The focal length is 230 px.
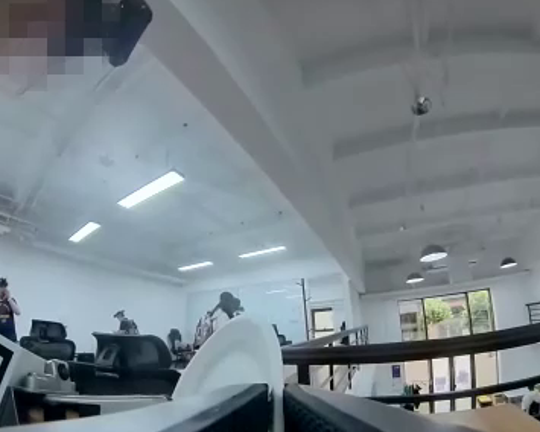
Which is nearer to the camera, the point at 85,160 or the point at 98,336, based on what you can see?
the point at 98,336

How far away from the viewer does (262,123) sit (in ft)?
4.312

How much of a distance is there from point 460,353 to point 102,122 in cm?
399.8

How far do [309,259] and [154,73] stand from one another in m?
5.161

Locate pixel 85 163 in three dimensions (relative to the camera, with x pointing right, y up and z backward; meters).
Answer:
(-2.916, 0.981, -3.235)

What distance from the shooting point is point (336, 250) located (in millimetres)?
3346

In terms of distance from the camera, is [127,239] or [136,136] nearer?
[136,136]

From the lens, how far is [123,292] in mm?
5696

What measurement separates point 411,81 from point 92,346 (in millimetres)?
7980

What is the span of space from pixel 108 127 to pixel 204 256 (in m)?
4.432

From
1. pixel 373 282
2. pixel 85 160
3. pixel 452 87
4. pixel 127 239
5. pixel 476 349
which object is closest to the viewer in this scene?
pixel 476 349

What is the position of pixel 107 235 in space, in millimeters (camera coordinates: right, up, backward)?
(-4158, -306, -5261)

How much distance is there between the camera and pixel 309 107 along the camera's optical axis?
292.5 cm

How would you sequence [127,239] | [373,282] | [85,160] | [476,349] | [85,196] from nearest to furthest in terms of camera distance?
[476,349]
[85,160]
[85,196]
[127,239]
[373,282]

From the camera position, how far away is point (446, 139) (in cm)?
316.0

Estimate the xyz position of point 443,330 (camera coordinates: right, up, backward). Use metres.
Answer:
(5.087, -3.066, -5.095)

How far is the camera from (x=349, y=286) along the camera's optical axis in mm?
5116

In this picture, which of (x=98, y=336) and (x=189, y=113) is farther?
(x=189, y=113)

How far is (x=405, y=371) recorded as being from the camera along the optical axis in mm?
5718

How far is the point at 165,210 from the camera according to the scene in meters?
4.830

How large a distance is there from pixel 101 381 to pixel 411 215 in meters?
5.891

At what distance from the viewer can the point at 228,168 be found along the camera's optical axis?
3914mm

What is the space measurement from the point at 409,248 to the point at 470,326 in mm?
2985
